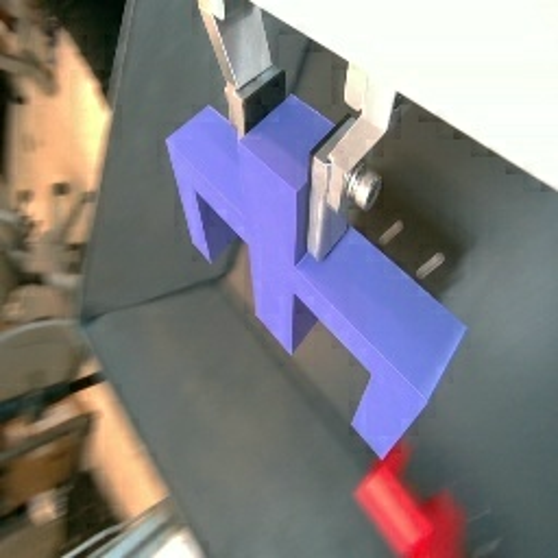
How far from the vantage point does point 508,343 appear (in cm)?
33.9

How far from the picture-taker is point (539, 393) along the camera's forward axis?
32.8cm

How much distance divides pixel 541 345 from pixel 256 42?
0.350 meters

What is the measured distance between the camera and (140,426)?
47.1 cm

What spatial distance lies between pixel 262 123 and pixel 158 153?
37.2 centimetres

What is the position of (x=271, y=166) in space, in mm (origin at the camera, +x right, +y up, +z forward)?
(-1, 30, 122)

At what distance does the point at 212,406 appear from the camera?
47.4 centimetres

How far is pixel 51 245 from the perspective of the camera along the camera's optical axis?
206.4 centimetres

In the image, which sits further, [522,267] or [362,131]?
[522,267]

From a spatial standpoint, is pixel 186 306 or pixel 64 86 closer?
pixel 186 306

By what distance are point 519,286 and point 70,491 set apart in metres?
3.769

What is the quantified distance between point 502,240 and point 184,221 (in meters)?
0.397

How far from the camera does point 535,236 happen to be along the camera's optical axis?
1.052ft

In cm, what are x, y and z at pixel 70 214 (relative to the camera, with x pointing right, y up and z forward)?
(-135.1, 32.1, 225.7)

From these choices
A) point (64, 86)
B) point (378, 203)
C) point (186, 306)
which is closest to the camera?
point (378, 203)

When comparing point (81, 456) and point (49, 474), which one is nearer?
point (49, 474)

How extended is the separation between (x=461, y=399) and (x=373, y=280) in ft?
0.975

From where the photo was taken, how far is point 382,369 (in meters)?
0.129

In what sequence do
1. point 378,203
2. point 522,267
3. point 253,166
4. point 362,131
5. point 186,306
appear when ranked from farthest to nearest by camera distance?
1. point 186,306
2. point 378,203
3. point 522,267
4. point 253,166
5. point 362,131

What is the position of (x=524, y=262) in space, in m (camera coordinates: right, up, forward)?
(0.244, 0.012, 0.327)

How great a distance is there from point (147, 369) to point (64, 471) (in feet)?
10.751

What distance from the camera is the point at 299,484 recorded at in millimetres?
426

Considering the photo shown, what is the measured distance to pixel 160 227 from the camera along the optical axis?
0.502 m
